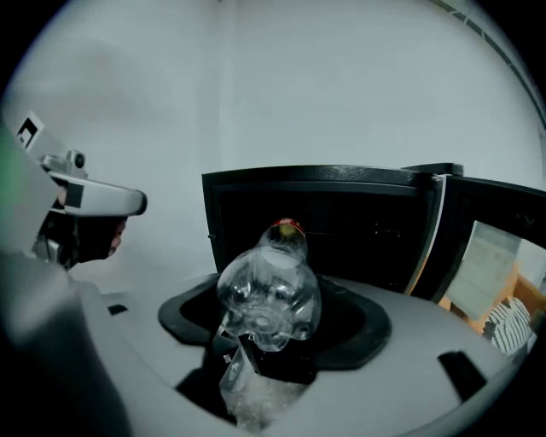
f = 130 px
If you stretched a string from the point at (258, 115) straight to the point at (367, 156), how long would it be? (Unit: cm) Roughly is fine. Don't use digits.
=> Forty-six centimetres
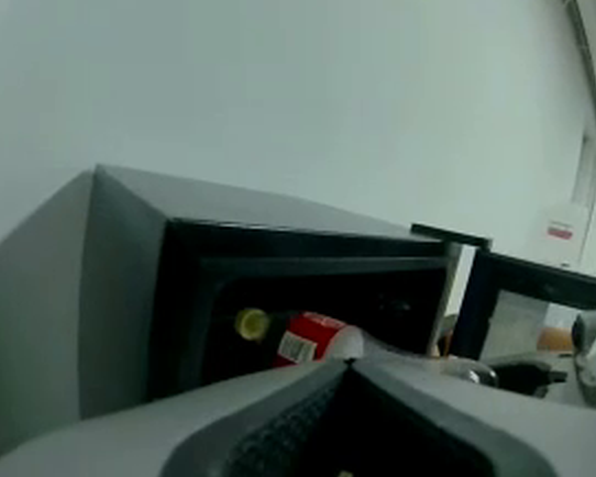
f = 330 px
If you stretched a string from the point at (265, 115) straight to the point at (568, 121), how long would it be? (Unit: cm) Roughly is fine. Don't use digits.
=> Two hundred seventy-eight centimetres
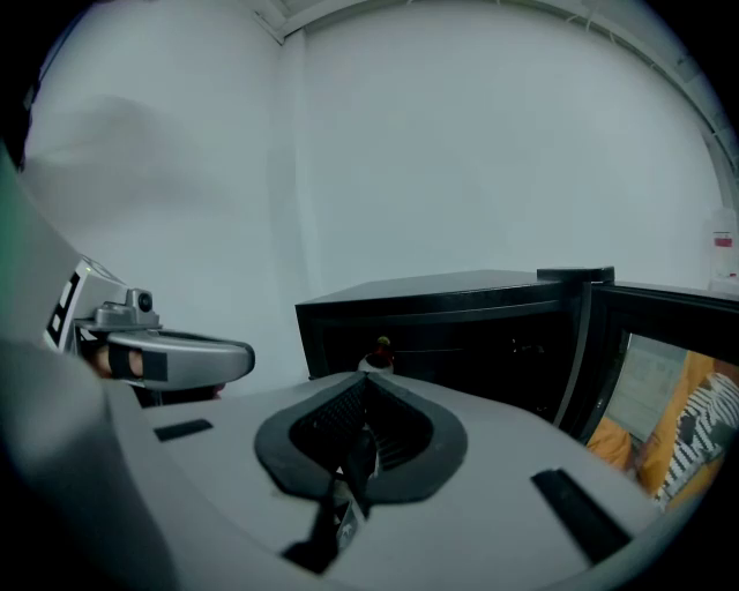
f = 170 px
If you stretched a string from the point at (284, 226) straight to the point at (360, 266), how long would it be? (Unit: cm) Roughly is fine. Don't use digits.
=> Thirty-one centimetres
